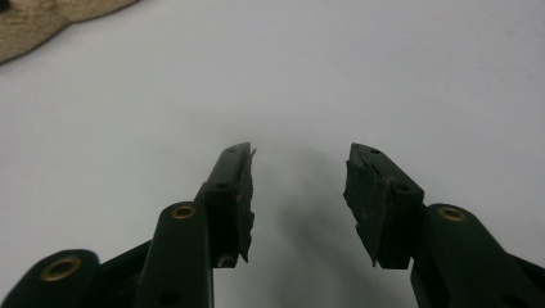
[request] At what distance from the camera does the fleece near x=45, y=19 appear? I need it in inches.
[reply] 7.6 in
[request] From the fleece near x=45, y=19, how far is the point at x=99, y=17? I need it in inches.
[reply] 1.4 in
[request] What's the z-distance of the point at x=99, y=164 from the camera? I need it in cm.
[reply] 15.3 cm
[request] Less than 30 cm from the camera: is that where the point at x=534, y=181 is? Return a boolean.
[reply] True
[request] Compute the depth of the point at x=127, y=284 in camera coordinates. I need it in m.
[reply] 0.062 m
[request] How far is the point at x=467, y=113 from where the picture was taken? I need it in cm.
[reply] 16.4 cm
